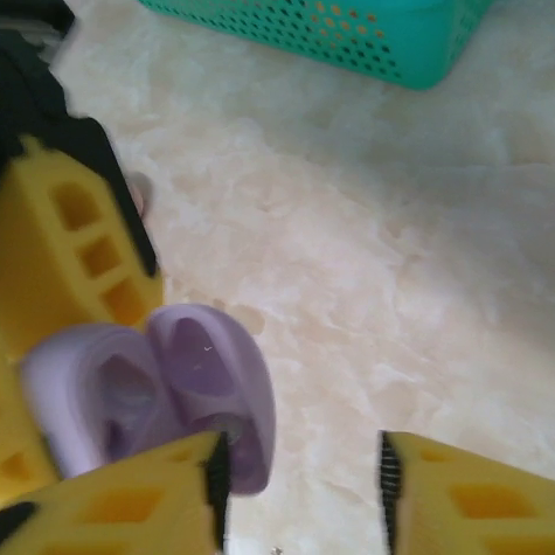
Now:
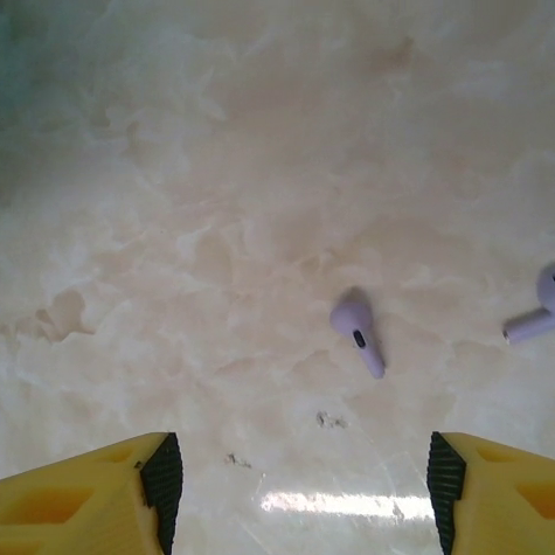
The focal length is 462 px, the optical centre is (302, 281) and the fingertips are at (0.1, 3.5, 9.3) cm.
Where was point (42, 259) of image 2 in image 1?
[256, 271]
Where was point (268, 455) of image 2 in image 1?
out of view
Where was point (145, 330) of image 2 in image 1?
[294, 396]
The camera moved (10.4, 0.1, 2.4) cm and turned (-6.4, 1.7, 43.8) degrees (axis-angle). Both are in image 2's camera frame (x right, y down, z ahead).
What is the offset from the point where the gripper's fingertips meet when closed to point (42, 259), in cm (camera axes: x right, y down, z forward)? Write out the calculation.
In image 1: (256, 271)
Lens distortion: small
With the camera's turn undone = (256, 271) rotated by (6.4, -1.7, -43.8) degrees = (230, 264)
Disparity in x = 230 - 42 = 188 px
Pixels from centre = 230 - 302 = -72 px
Depth = (focal length · move right - pixels from centre · move ahead) / disparity = (462 · 10.4 - (-72) · 2.4) / 188 = (4804.8 - (-172.8)) / 188 = 4977.6 / 188 = 26.5 cm
Right of the camera ≈ -15.2 cm
Down from the camera ≈ -1.3 cm
From the fingertips = (right, down, depth) - fingertips = (-15.2, -1.3, 26.5) - (0.1, 3.5, 9.3) = (-15.3, -4.8, 17.2) cm
Is that point where the fingertips would close? no
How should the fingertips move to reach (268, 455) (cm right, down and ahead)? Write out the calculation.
In image 1: out of view, so can't triangulate
Estimated depth ≈ 21.4 cm
Right of the camera = (x - centre x) · depth / focal length = (268 - 302) · 21.4 / 462 = -1.6 cm
Down from the camera = (y - centre y) · depth / focal length = (455 - 281) · 21.4 / 462 = 8.1 cm
From the fingertips = (right, down, depth) - fingertips = (-1.6, 8.1, 21.4) - (0.1, 3.5, 9.3) = (-1.7, 4.6, 12.1) cm
Is that point where the fingertips would close? no
